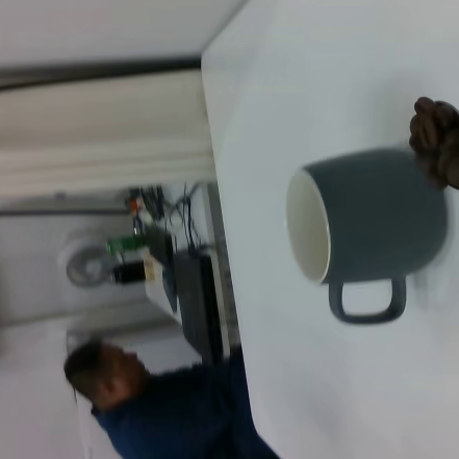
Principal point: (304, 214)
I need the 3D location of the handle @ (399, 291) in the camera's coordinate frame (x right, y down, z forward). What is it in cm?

(6.7, 5.5, 44.8)

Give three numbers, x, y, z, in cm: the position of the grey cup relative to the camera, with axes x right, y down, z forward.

(3.8, 0.3, 38.8)

